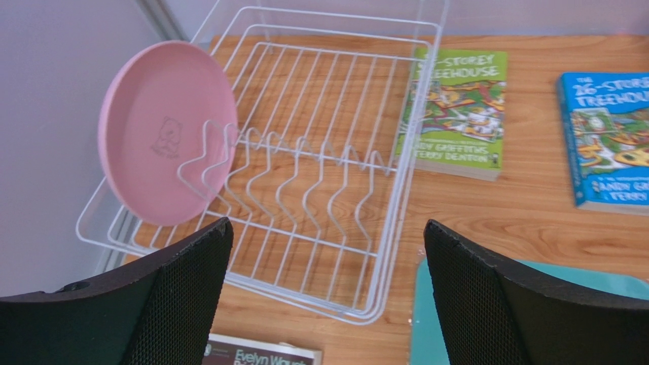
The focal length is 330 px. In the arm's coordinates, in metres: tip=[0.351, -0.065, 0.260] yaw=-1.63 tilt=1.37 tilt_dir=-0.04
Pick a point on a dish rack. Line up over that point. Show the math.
Dish rack: at (318, 64)
Going straight down, the gripper lands at: (352, 308)
Offset right in the picture ~ -0.045 m
Offset up in the picture ~ 0.378 m
Picture right, in the arm's axes = (cos(yaw), sin(yaw)) = (cos(-1.63), sin(-1.63)) = (-0.059, -0.998)
Picture up, in the arm's axes = (-sin(yaw), cos(yaw)) = (0.998, -0.059)
Move = offset right * picture right + offset up * picture up = -0.045 * (-0.059, -0.998) + 0.378 * (0.998, -0.059) = (0.380, 0.023) m
New position = tip + move = (0.351, -0.065) + (0.380, 0.023) = (0.731, -0.042) m
Length of the move = sqrt(0.380**2 + 0.023**2) = 0.381 m
Lined up before the move (within 0.02 m)? 0.381 >= 0.02, so no
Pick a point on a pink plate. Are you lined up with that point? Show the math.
Pink plate: at (170, 90)
Going straight down, the gripper lands at: (352, 308)
Offset right in the picture ~ -0.183 m
Offset up in the picture ~ 0.202 m
Picture right, in the arm's axes = (cos(yaw), sin(yaw)) = (cos(-1.63), sin(-1.63)) = (-0.059, -0.998)
Picture up, in the arm's axes = (-sin(yaw), cos(yaw)) = (0.998, -0.059)
Move = offset right * picture right + offset up * picture up = -0.183 * (-0.059, -0.998) + 0.202 * (0.998, -0.059) = (0.212, 0.171) m
New position = tip + move = (0.351, -0.065) + (0.212, 0.171) = (0.563, 0.106) m
Length of the move = sqrt(0.212**2 + 0.171**2) = 0.272 m
Lined up (within 0.02 m)? 0.272 >= 0.02, so no
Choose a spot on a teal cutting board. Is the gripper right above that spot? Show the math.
Teal cutting board: at (625, 285)
Going straight down, the gripper lands at: (352, 308)
Offset right in the picture ~ 0.290 m
Offset up in the picture ~ 0.020 m
Picture right, in the arm's axes = (cos(yaw), sin(yaw)) = (cos(-1.63), sin(-1.63)) = (-0.059, -0.998)
Picture up, in the arm's axes = (-sin(yaw), cos(yaw)) = (0.998, -0.059)
Move = offset right * picture right + offset up * picture up = 0.290 * (-0.059, -0.998) + 0.020 * (0.998, -0.059) = (0.003, -0.291) m
New position = tip + move = (0.351, -0.065) + (0.003, -0.291) = (0.354, -0.356) m
Length of the move = sqrt(0.003**2 + (-0.291)**2) = 0.291 m
Lined up (within 0.02 m)? 0.291 >= 0.02, so no
